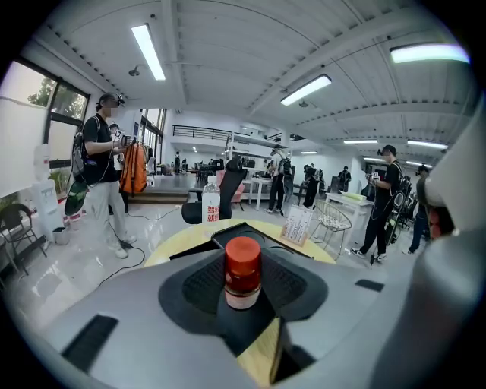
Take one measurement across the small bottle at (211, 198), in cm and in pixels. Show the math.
Real size ≈ 16.1 cm
Endpoints: (211, 176), (211, 222)
Size in pixels = 222 − 176 = 46 px
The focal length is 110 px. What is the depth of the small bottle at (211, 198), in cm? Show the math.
Depth = focal length × real size ÷ size in pixels = 110 × 16.1 ÷ 46 = 38.5 cm
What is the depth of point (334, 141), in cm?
407.8
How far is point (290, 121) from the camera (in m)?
3.579
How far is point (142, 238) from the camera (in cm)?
120.3
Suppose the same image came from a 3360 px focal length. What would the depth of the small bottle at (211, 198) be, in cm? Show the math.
Depth = focal length × real size ÷ size in pixels = 3360 × 16.1 ÷ 46 = 1176.0 cm
